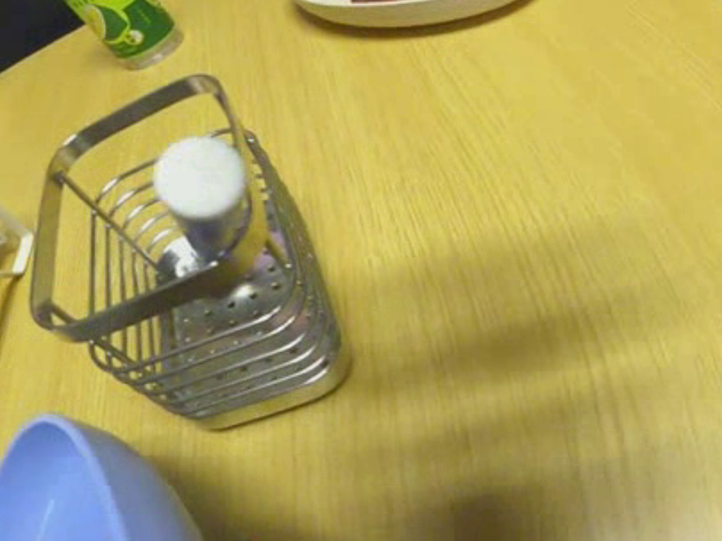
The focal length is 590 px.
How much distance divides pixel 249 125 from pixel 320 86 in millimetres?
51

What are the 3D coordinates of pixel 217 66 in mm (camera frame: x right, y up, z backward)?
(-92, 168, -385)

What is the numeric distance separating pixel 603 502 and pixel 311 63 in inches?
12.36

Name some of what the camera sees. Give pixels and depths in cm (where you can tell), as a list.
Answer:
- white handle (204,193)
- wooden table (633,336): 19.1 cm
- metal wire basket (188,263)

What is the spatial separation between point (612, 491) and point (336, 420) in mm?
103

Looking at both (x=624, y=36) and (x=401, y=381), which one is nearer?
(x=401, y=381)

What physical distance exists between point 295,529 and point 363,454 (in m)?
0.038

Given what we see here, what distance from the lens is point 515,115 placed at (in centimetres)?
27.2

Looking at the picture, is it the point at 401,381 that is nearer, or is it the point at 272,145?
the point at 401,381

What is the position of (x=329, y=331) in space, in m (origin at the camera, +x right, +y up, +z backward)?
(-0.010, -0.023, -0.196)

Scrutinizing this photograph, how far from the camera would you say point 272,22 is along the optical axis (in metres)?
0.401

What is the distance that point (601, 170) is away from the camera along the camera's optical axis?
0.237 metres

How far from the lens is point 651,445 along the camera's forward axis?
0.546 feet

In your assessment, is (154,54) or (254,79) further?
(154,54)

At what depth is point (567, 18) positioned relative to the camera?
1.009 feet

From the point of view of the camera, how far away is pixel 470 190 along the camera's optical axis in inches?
9.92

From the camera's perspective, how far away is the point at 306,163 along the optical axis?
0.293 metres

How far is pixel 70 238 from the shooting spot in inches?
12.47
